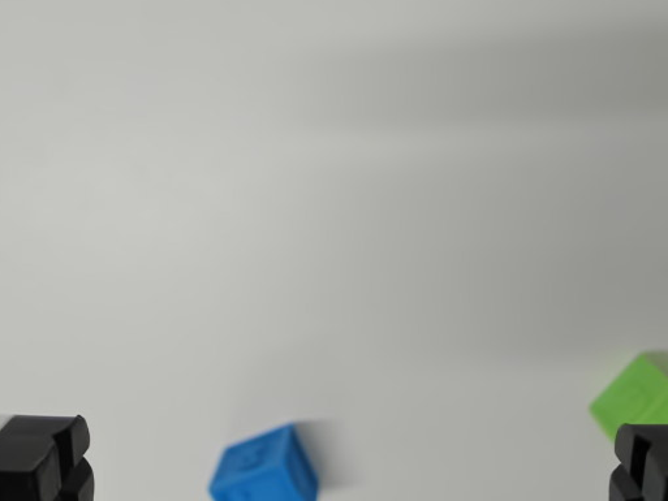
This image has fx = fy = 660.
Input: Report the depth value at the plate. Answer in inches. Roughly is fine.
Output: Can't see any plate
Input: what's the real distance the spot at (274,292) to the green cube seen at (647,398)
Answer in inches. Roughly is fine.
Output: 10
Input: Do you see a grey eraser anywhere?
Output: No
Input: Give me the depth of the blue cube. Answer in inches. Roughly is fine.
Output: 17
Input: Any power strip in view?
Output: No
